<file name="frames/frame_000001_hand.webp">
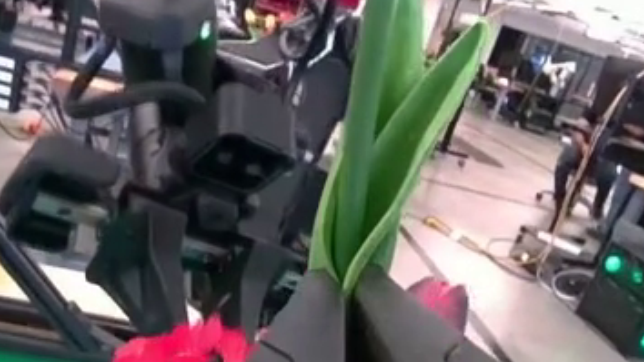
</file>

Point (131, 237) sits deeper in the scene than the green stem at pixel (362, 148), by 0.17 meters.
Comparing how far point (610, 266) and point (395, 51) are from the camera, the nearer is point (395, 51).
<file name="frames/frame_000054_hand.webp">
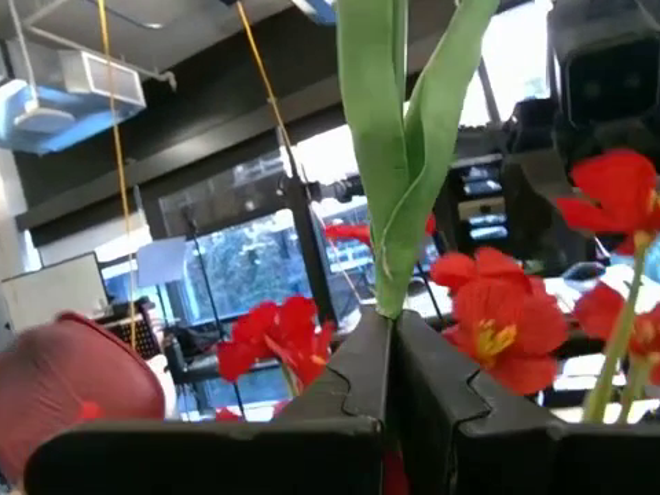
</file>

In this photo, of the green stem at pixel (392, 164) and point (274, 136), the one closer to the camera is the green stem at pixel (392, 164).
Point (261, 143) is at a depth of 3.69 meters.
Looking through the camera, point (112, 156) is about 4.07 meters away.
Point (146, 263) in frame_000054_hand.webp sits 3.66 meters from the camera.
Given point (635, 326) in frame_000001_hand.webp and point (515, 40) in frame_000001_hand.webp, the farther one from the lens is point (515, 40) in frame_000001_hand.webp.
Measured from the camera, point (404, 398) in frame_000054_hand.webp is 0.09 meters away.
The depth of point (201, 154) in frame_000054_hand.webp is 3.82 meters.
